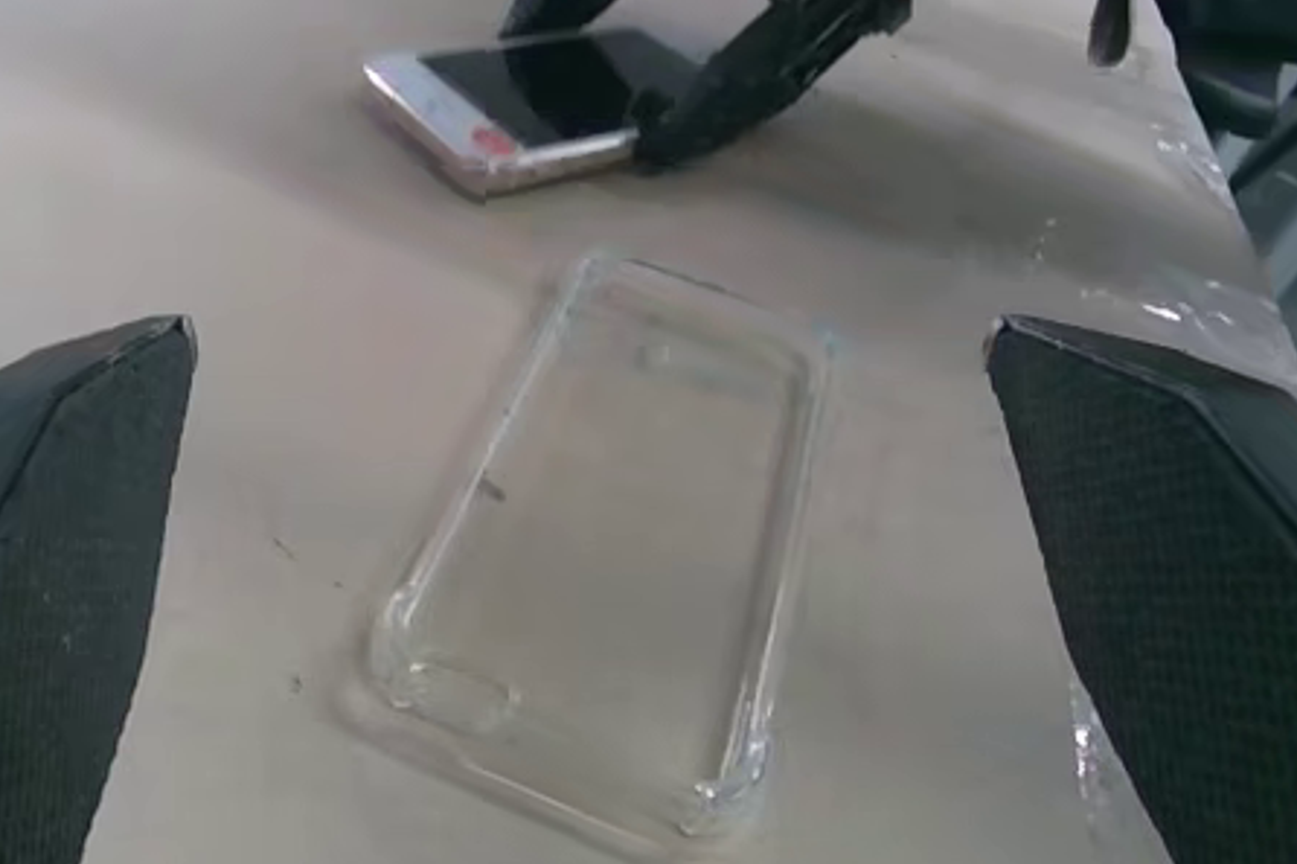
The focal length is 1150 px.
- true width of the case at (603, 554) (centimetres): 5.6
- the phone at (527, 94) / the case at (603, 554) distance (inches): 5.3
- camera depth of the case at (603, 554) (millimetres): 180
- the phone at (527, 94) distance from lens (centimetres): 28.1
